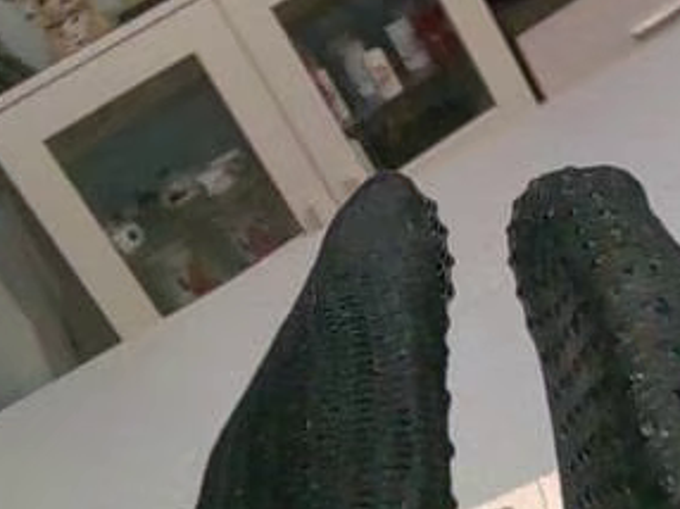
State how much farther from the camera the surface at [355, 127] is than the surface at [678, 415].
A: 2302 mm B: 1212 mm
B
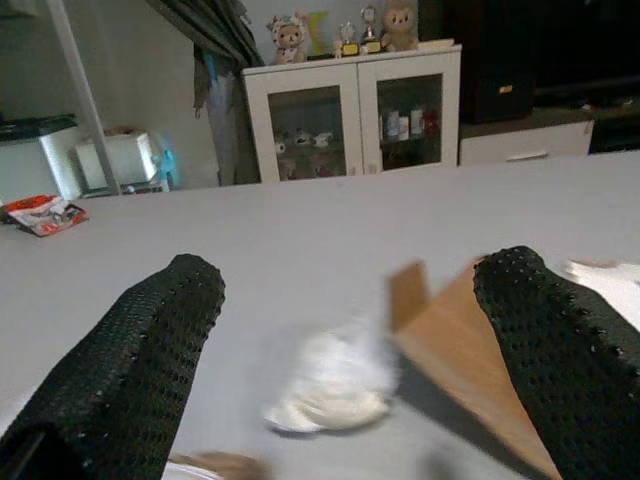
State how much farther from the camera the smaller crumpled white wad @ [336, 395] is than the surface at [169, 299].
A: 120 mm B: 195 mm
A
